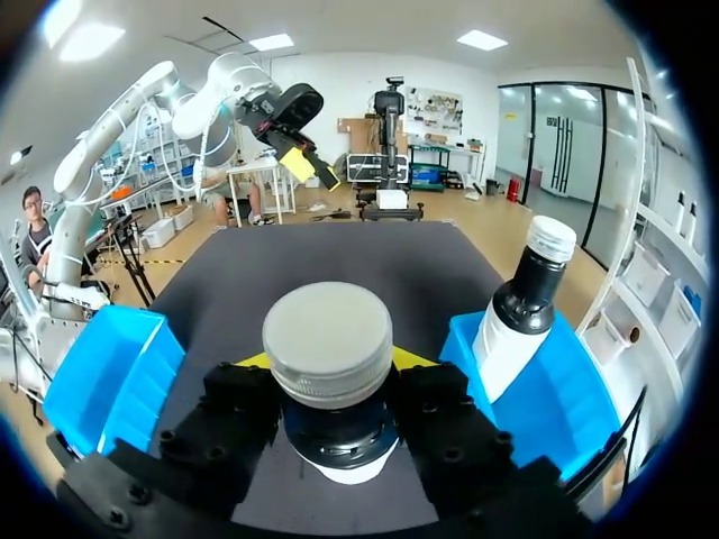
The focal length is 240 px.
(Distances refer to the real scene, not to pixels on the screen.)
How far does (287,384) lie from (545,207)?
13.752ft

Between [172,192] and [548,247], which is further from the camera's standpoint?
[172,192]

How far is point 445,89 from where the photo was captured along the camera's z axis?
3136mm

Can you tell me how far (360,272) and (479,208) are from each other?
125.47 inches

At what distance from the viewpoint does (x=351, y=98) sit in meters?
3.348

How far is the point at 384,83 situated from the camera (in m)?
3.185

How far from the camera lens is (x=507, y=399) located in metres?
0.194

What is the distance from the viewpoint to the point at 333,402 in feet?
0.215

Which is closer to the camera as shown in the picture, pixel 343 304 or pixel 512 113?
pixel 343 304

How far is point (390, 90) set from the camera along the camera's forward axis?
6.354 ft

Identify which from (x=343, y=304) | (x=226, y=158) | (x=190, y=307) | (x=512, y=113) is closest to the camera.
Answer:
(x=343, y=304)

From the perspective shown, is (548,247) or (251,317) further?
(251,317)

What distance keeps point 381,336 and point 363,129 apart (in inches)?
157.63

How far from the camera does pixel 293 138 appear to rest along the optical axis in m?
0.328

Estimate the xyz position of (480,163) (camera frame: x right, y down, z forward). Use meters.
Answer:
(2.526, -1.856, 3.669)

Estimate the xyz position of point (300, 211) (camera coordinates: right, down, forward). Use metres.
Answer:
(-0.563, -0.630, 2.890)

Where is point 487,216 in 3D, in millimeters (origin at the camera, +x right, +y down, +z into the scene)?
(1834, -597, 2658)

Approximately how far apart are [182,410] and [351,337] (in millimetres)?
273

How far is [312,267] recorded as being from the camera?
17.68 inches

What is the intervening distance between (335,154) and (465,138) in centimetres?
247.7

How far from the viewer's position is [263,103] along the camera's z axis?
0.286m

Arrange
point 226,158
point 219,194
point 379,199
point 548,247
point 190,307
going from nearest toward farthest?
1. point 548,247
2. point 190,307
3. point 226,158
4. point 219,194
5. point 379,199

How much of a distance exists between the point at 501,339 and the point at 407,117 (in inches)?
171.26
